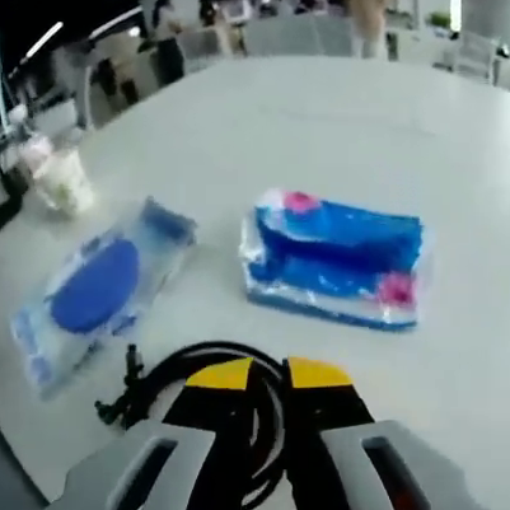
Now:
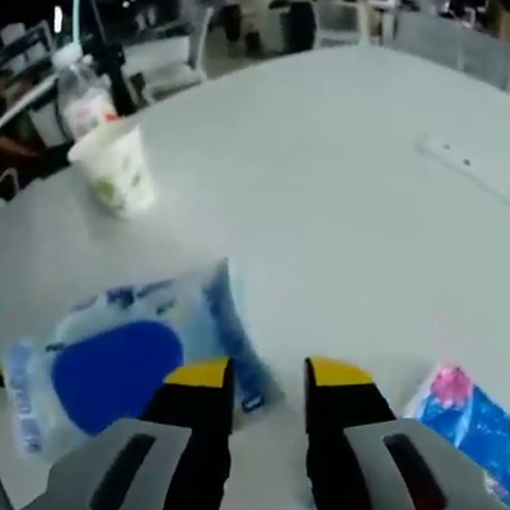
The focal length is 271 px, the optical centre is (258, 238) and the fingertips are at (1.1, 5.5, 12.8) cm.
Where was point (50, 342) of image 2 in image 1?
[46, 296]
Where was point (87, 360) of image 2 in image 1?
[77, 288]
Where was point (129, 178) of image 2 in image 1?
[77, 182]
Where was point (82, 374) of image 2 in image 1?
[75, 298]
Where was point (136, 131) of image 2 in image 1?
[76, 151]
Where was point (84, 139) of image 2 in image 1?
[41, 167]
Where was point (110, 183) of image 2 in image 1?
[66, 187]
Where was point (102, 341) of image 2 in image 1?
[84, 270]
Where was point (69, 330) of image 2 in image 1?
[58, 281]
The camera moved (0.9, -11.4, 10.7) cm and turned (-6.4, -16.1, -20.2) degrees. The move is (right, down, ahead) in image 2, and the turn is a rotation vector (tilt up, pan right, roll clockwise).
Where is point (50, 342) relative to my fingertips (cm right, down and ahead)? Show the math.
Match in image 1: (46, 296)
Lens distortion: too large to triangulate
Depth ≈ 15.3 cm
Right of the camera ≈ -16.3 cm
Down from the camera ≈ 8.1 cm
From the fingertips = (right, down, depth) - fingertips = (-16.3, 8.1, 15.3) - (1.1, 5.5, 12.8) = (-17.4, 2.6, 2.5) cm
Is that point where the fingertips would close? no
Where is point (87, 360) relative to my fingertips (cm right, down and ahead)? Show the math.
Match in image 1: (77, 288)
Lens distortion: too large to triangulate
Depth ≈ 14.3 cm
Right of the camera ≈ -11.6 cm
Down from the camera ≈ 8.3 cm
From the fingertips = (right, down, depth) - fingertips = (-11.6, 8.3, 14.3) - (1.1, 5.5, 12.8) = (-12.7, 2.8, 1.5) cm
Is that point where the fingertips would close? no
